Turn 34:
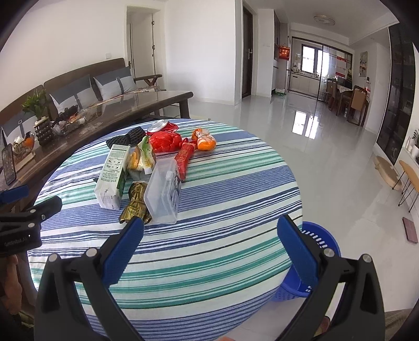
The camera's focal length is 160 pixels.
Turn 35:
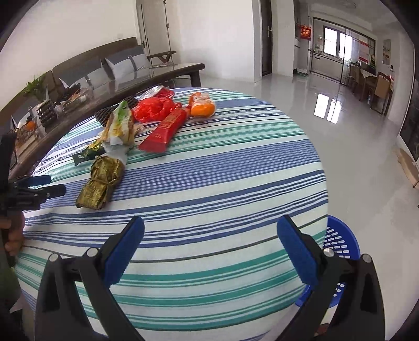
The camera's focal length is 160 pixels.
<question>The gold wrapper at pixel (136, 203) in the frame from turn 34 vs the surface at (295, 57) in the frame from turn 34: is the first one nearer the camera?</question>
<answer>yes</answer>
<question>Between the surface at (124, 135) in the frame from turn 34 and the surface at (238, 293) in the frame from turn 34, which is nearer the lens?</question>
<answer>surface at (238, 293) in the frame from turn 34</answer>
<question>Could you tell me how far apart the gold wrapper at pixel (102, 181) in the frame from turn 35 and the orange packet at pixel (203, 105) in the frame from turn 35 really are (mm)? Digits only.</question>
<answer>200</answer>
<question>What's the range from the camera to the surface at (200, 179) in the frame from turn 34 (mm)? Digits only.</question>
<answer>309</answer>
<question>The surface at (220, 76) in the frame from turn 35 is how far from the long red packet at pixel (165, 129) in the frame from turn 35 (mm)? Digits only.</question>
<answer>2712</answer>
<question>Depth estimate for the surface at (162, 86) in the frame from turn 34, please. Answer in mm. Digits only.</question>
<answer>2865</answer>
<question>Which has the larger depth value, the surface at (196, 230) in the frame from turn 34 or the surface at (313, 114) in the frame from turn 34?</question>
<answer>surface at (313, 114) in the frame from turn 34</answer>
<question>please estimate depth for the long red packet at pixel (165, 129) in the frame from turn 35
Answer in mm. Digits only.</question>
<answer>236</answer>
